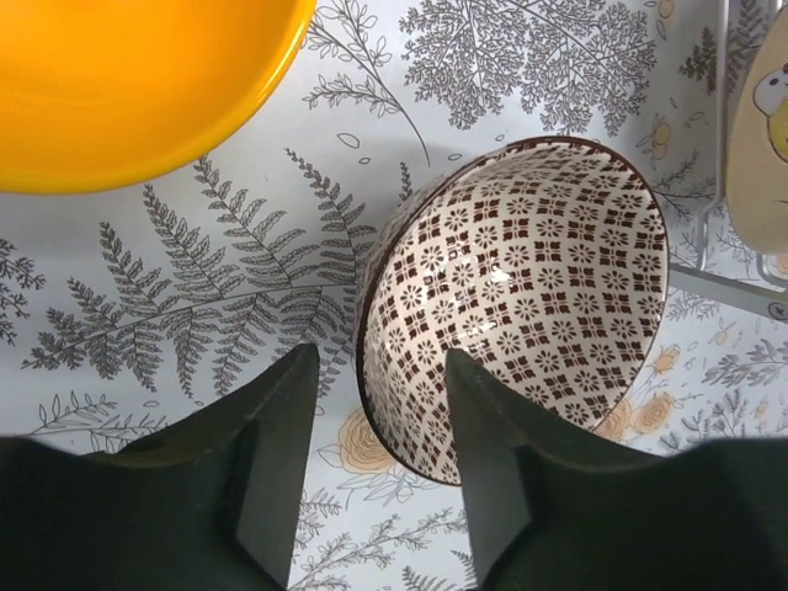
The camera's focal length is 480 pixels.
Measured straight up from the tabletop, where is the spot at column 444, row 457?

Approx. 5 cm.

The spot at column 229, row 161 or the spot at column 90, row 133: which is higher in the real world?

The spot at column 90, row 133.

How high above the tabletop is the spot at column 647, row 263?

Approx. 6 cm.

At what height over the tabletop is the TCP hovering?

Approx. 5 cm.

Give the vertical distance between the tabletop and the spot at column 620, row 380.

Approx. 6 cm.

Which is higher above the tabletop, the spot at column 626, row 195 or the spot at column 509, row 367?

The spot at column 626, row 195.

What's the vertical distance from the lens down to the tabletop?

Approx. 17 cm.

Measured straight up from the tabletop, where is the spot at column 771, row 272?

Approx. 0 cm.

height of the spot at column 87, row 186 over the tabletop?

Approx. 6 cm.

